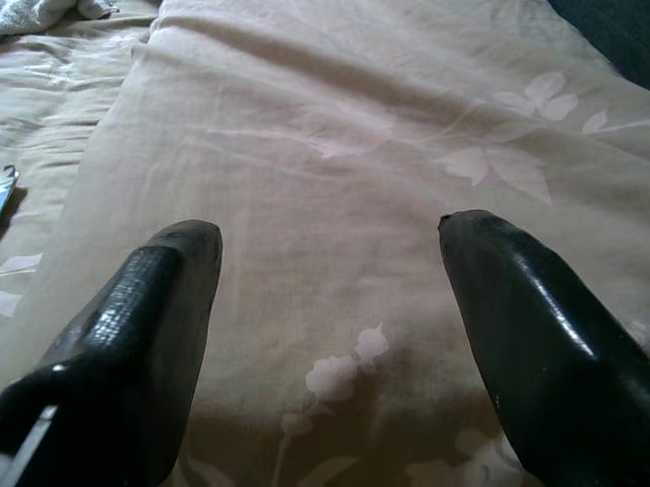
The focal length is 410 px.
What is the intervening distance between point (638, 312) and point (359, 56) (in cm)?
21.1

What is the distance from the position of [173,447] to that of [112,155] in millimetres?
194

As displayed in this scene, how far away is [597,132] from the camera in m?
0.20

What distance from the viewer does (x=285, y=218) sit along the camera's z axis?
0.595 feet

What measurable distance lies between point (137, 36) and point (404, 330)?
551mm

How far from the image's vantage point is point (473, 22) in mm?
300

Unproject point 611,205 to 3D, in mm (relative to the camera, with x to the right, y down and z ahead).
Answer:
(120, -14, 167)

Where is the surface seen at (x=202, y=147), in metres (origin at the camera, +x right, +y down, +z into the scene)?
(-0.063, -0.049, 0.217)

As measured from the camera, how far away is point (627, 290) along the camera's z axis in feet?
0.48

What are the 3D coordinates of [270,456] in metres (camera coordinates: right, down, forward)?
(-0.017, 0.072, 0.135)

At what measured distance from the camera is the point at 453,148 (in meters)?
0.20

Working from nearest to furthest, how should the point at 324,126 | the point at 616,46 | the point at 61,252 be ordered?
the point at 61,252 → the point at 324,126 → the point at 616,46

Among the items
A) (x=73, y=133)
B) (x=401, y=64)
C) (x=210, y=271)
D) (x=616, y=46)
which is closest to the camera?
(x=210, y=271)

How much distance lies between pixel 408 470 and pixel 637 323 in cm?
9.3

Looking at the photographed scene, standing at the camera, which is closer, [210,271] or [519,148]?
[210,271]

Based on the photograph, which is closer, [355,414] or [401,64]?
[355,414]

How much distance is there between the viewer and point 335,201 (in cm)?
18.6

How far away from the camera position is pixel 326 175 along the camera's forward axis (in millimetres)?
198

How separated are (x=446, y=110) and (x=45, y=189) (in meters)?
0.33

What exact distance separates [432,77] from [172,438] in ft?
0.79

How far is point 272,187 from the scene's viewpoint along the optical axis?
0.638ft

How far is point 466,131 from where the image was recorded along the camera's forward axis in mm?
208
